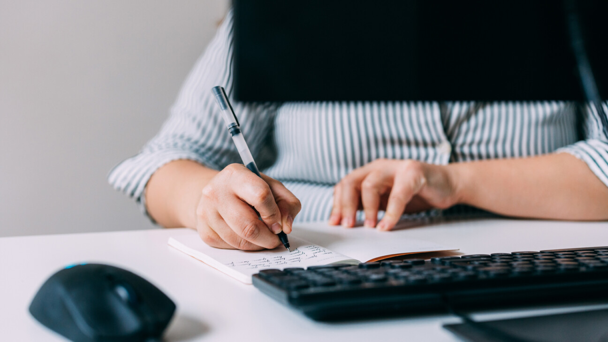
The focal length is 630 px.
Find the distance between the pen near (240,140) and the camera. Measure in centimeters.

Approx. 51.3 cm.

The pen clip near (224,101) and the spot at (368,69): which is further from the camera?

The pen clip near (224,101).

Compared to the spot at (576,43), how much farther from the lens is the notebook near (304,248), in centimeters?

Approx. 8.4 cm.

Judging by depth only, is the spot at (262,64) nearer to the viewer than the notebook page near (256,259)?

Yes.

Quick one: depth of the spot at (367,12), in centimeters?

Approx. 37.1 cm.

Estimate, in the real 3D scene, the distance from the notebook near (304,248) to the pen clip near (224,101). Measure in centimeters.

Approx. 13.3 cm.

